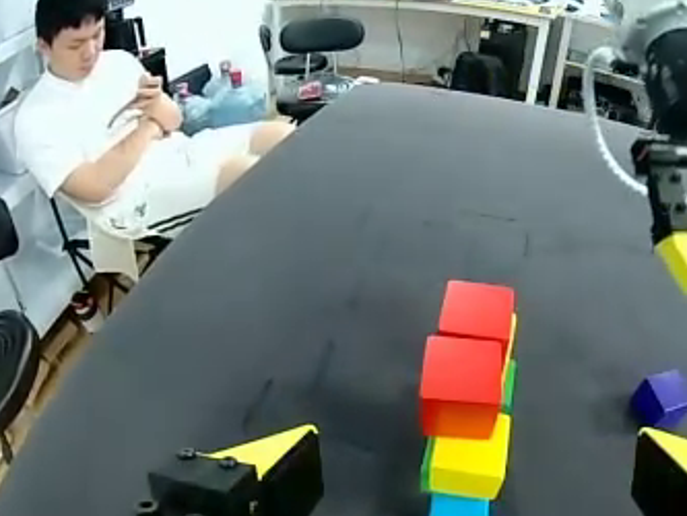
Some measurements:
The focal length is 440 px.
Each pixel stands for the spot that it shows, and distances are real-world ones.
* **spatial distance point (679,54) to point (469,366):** 10 inches
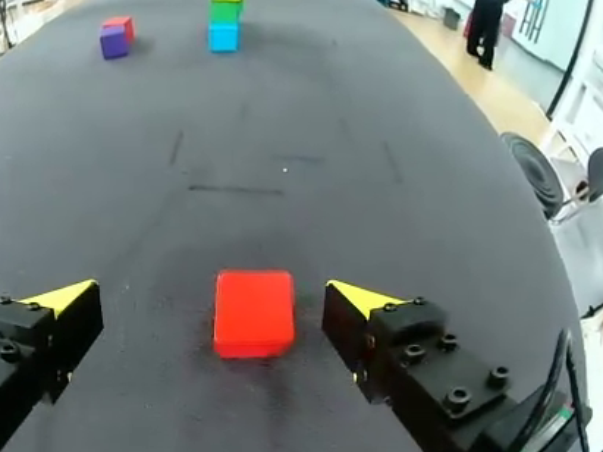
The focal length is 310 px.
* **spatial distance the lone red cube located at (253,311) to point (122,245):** 3 inches
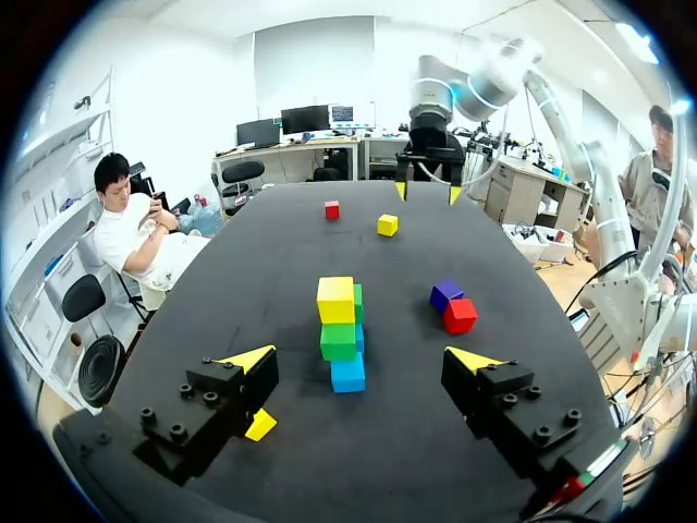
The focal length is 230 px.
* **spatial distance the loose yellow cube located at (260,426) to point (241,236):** 16 inches
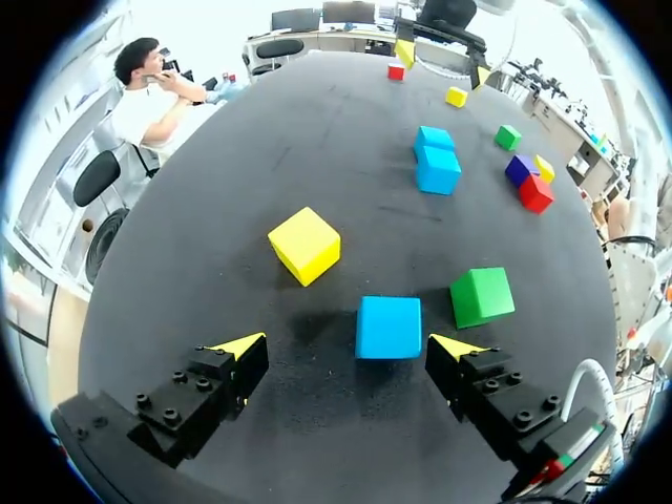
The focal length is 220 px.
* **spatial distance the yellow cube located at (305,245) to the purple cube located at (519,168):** 10 inches
